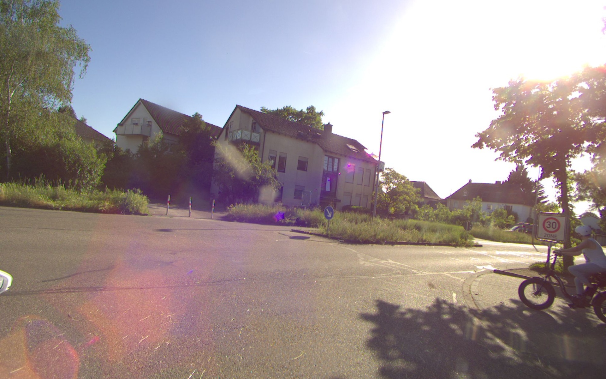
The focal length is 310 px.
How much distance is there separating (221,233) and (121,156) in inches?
946

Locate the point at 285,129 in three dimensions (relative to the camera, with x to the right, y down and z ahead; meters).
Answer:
(-1.87, -6.55, 30.99)

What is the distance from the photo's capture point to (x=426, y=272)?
8767mm

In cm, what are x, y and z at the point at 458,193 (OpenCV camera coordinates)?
(3799, -118, 7695)

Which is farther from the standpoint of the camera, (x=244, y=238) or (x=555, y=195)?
(x=555, y=195)

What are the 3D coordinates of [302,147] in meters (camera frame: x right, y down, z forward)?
(-0.15, -4.89, 31.05)

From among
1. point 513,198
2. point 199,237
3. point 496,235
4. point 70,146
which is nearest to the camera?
point 199,237

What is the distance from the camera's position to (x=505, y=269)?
34.8ft

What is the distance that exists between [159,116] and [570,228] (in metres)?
40.1

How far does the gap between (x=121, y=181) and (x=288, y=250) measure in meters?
22.9

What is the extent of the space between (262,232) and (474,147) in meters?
9.10

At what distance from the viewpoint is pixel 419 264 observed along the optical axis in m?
9.91

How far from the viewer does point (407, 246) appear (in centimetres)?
1446

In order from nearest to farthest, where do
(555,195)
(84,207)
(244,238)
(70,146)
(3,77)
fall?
1. (244,238)
2. (555,195)
3. (84,207)
4. (3,77)
5. (70,146)

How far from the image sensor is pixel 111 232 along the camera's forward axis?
8.21m

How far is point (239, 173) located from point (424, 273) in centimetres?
1638

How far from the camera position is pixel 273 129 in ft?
95.6

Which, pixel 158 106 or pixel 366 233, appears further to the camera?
pixel 158 106

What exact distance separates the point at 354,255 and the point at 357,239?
10.8 feet

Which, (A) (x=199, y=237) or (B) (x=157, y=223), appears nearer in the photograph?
(A) (x=199, y=237)

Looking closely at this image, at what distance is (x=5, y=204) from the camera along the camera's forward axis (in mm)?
11349

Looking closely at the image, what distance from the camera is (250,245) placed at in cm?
909

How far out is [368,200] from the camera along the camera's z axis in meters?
34.9
